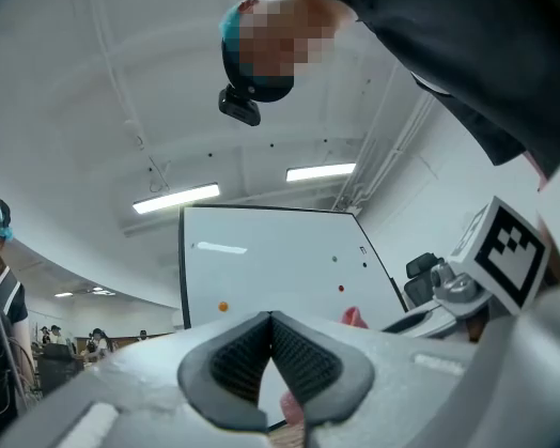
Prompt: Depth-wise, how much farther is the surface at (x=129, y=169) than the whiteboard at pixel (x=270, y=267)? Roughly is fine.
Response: Around 1.2 m deeper.

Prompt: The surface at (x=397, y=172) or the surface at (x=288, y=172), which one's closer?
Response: The closer one is the surface at (x=288, y=172).

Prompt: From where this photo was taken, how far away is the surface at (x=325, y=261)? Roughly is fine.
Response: Roughly 0.8 m from the viewpoint.

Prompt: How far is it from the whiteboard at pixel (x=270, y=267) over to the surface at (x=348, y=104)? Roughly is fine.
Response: 3.2 m or so.

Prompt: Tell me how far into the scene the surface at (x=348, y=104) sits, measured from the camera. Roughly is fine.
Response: Around 2.4 m.

